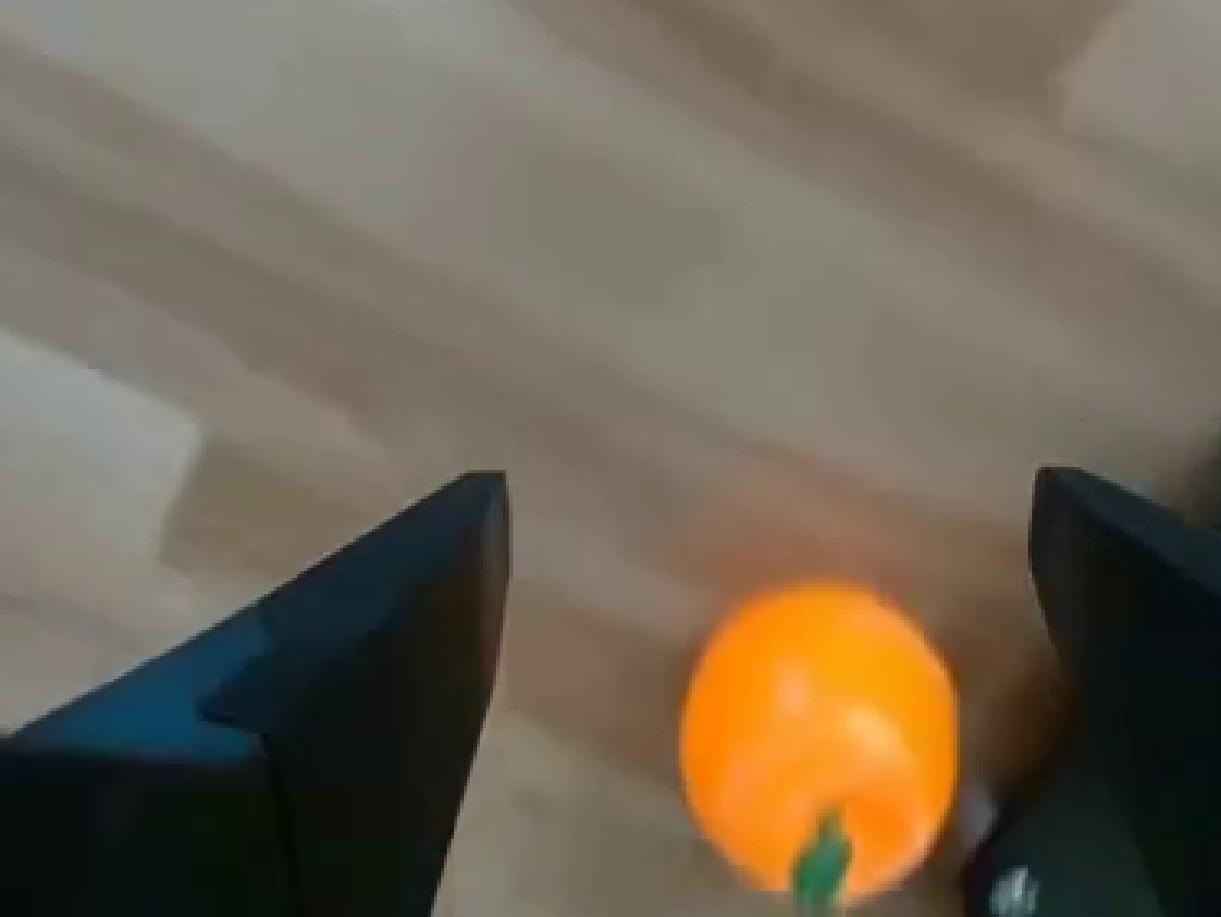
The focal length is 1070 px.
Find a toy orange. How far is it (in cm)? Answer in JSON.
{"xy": [817, 735], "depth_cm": 17.8}
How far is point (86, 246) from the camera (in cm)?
19.9
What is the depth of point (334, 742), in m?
0.066
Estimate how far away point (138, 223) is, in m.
0.198
